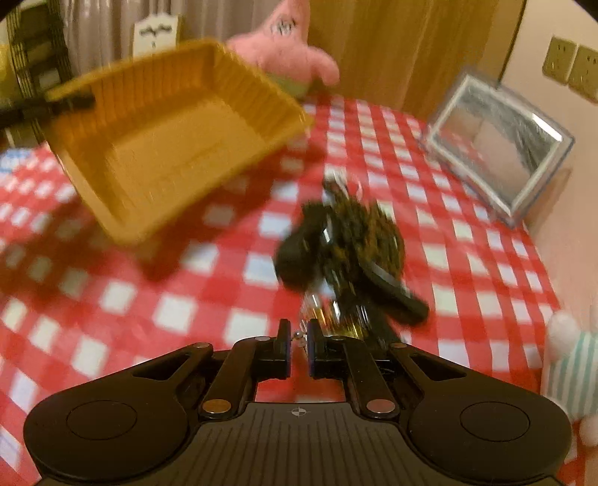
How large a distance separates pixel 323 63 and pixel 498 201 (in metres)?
0.372

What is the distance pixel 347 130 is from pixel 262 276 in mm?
326

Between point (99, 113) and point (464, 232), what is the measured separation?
464mm

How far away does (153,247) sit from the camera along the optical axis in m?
0.223

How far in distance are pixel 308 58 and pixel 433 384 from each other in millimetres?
520

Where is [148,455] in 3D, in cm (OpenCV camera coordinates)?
(-2.8, 3.7, 3.7)

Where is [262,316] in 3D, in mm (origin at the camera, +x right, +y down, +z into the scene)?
(-26, 42, 197)

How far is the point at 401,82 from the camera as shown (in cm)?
48.9

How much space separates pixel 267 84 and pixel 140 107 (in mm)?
168

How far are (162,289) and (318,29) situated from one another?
0.566 metres

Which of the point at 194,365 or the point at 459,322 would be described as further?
the point at 459,322

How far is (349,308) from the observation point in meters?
0.186

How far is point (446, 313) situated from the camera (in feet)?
0.707

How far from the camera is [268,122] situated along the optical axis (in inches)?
13.07

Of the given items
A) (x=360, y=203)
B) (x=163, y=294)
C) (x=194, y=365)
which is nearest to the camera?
(x=194, y=365)

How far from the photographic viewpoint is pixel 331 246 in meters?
0.221

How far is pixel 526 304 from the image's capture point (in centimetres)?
23.3

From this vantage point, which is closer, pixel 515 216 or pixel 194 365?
pixel 194 365

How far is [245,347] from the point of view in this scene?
86 millimetres

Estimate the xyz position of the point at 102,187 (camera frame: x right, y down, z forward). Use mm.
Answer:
(-199, -72, 227)

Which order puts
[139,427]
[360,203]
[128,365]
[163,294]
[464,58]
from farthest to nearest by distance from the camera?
1. [464,58]
2. [360,203]
3. [163,294]
4. [128,365]
5. [139,427]

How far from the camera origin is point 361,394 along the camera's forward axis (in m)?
0.060

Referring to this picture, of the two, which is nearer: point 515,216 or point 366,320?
point 366,320
